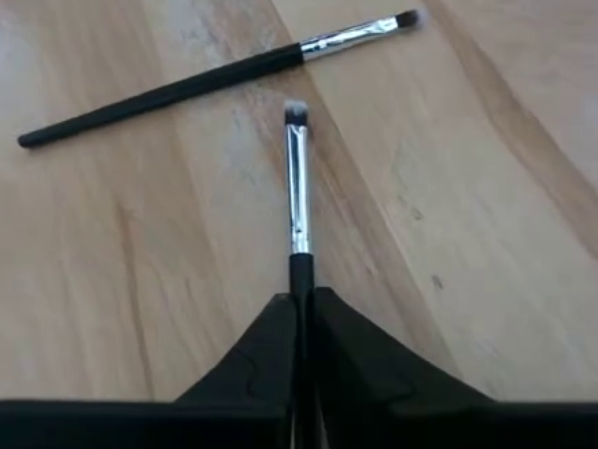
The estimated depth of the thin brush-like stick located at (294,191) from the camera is 11.8 cm.
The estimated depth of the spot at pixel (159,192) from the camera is 13.1 cm.
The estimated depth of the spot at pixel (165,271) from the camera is 12.1 cm.
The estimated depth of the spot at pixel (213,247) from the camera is 12.1 cm.
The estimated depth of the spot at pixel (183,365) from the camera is 11.1 cm.
